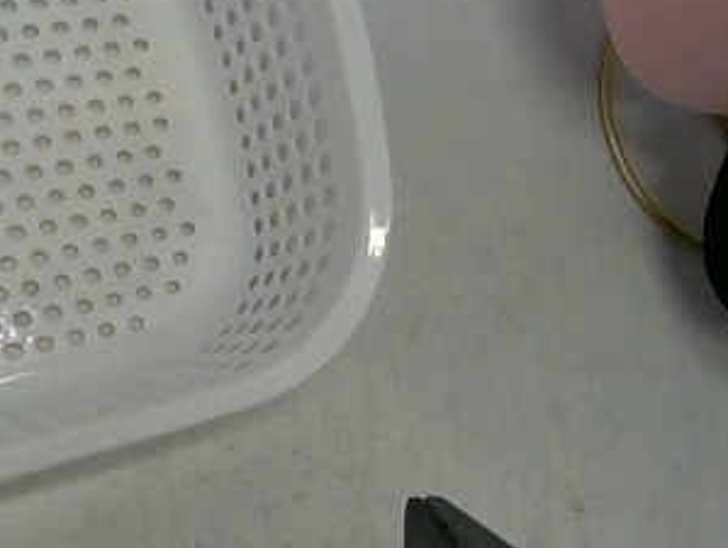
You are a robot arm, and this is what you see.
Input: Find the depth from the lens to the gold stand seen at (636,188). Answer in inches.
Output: About 19.0 inches
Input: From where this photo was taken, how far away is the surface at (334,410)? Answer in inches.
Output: About 15.5 inches
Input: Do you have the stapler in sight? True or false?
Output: False
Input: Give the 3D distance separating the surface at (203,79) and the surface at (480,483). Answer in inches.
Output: About 8.1 inches
